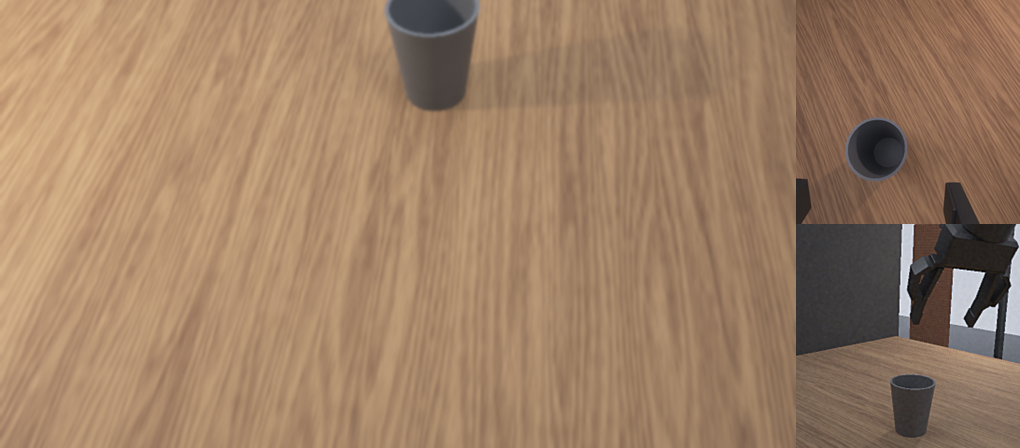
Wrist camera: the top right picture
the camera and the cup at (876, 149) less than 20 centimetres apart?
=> Nope
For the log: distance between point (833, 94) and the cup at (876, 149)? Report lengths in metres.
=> Looks like 0.123 metres.
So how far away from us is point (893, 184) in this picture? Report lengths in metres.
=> It's 0.296 metres away.
